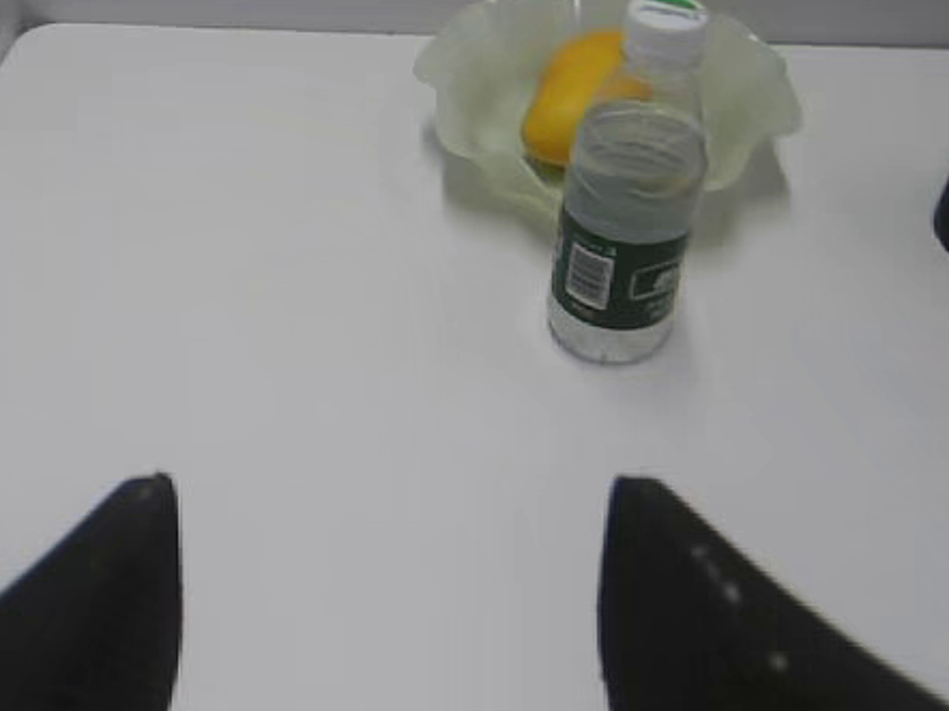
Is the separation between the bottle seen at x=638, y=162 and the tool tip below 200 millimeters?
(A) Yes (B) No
(B)
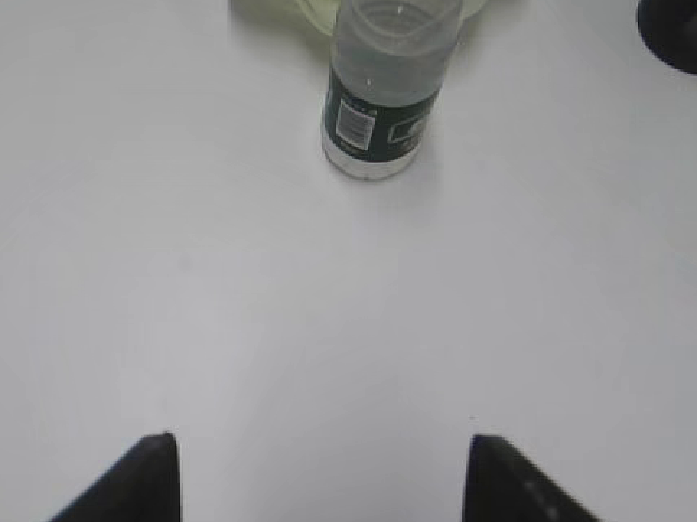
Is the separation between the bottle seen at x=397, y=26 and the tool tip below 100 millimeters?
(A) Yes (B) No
(B)
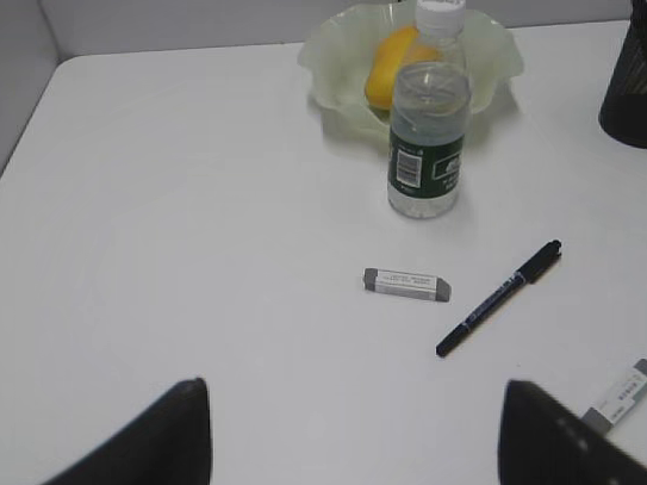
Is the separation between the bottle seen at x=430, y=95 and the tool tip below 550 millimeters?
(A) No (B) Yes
(B)
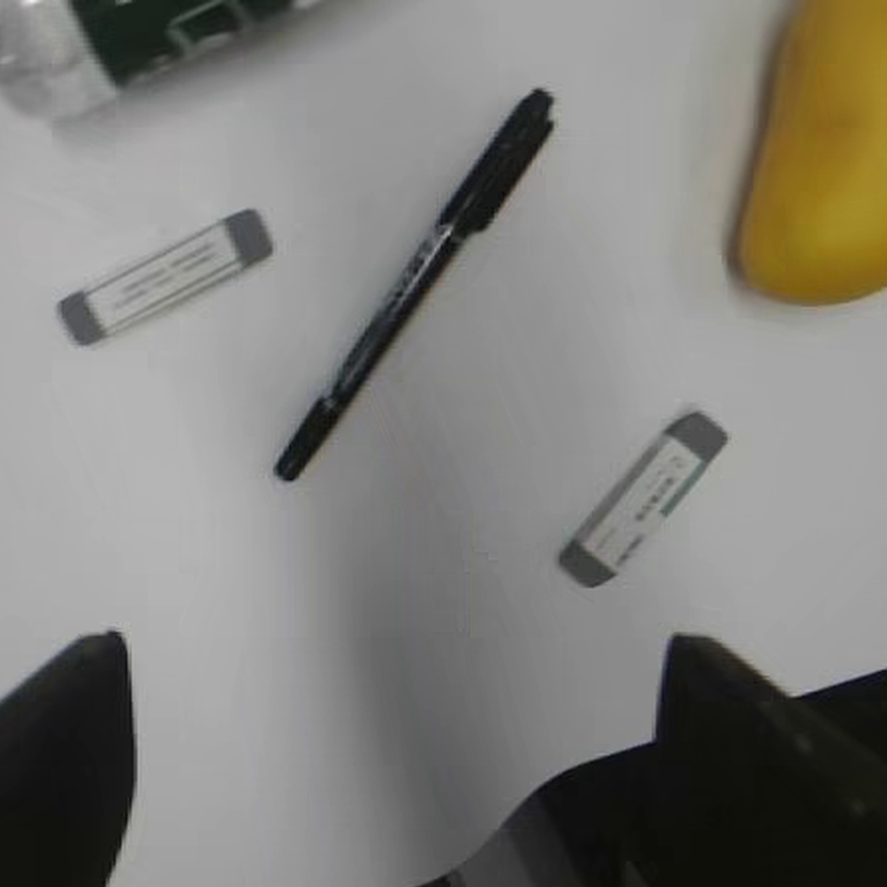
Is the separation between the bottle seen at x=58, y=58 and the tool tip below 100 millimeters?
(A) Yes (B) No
(B)
